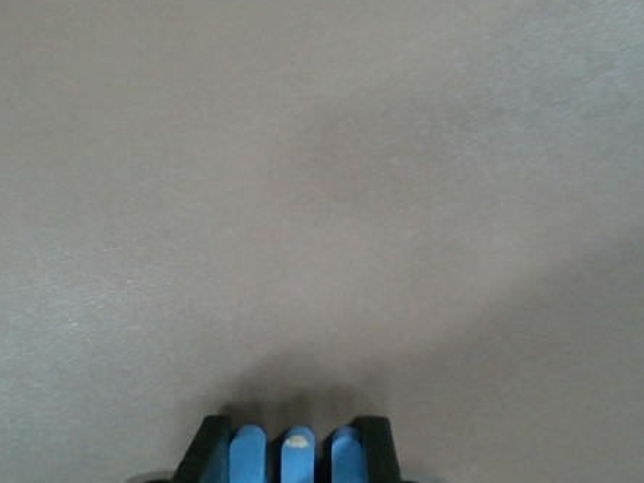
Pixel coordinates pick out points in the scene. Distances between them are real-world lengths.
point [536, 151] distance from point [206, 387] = 111 millimetres
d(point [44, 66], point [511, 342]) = 149 millimetres
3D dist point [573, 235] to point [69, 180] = 139 millimetres
